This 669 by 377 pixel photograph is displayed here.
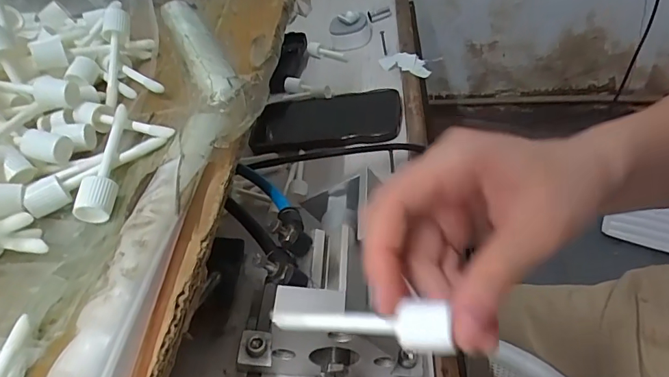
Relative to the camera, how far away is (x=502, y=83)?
4.773 ft

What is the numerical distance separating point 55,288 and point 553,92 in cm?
148.3

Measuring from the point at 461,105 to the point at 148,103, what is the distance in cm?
140.1

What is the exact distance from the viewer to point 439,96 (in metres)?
1.622

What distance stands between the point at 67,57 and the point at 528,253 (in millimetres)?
341

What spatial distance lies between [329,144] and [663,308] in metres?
0.350

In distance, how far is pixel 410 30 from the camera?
0.616m

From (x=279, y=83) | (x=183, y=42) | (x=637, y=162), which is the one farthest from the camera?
(x=279, y=83)

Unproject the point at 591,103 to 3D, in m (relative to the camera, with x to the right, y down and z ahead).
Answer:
(0.820, -0.270, 1.380)

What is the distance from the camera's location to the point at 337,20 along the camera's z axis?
622 millimetres

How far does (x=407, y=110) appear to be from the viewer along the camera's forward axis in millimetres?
489

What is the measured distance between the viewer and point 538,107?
1.467m

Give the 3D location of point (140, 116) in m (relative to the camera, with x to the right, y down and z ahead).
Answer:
(-0.137, -0.051, 0.322)

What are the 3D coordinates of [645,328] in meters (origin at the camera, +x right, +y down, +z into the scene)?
(0.276, 0.124, 0.382)

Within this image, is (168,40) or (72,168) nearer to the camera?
(72,168)

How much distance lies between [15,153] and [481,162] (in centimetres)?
26.3

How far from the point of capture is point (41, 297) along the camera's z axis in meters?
0.222

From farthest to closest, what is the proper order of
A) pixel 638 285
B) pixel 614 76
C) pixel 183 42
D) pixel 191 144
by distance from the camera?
pixel 614 76
pixel 638 285
pixel 183 42
pixel 191 144

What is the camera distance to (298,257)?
0.872 feet

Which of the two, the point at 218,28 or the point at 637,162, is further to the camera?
the point at 218,28

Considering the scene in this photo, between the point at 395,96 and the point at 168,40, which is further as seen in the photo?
the point at 395,96

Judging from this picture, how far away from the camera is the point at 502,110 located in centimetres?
152.2

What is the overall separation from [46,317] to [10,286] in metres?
0.039
